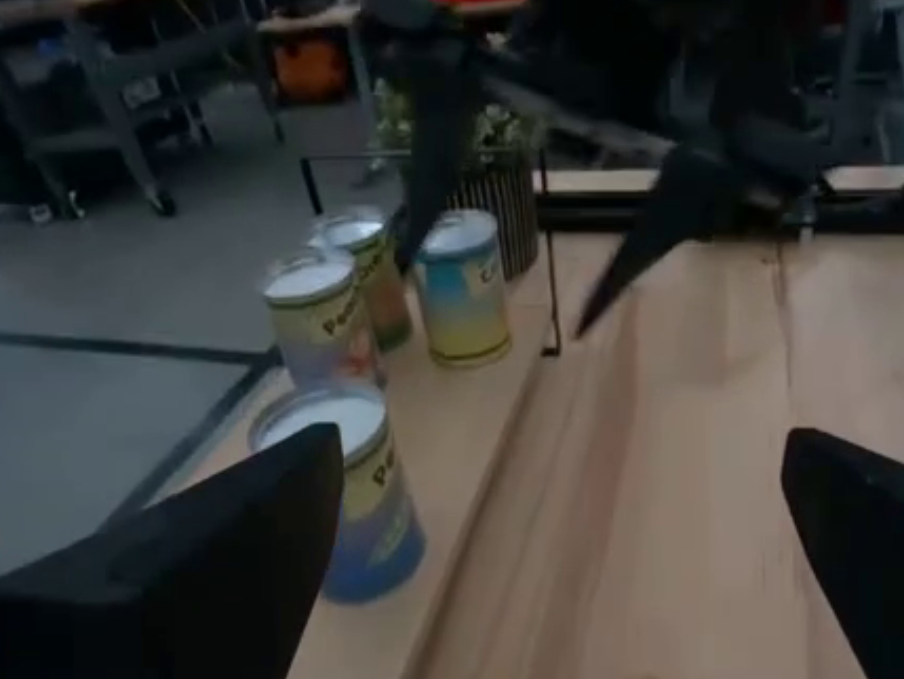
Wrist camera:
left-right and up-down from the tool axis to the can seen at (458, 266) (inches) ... 2 to the left / 2 down
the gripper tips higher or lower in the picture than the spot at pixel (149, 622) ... higher
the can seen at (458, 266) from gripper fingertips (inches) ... 14
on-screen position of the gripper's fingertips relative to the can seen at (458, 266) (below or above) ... below
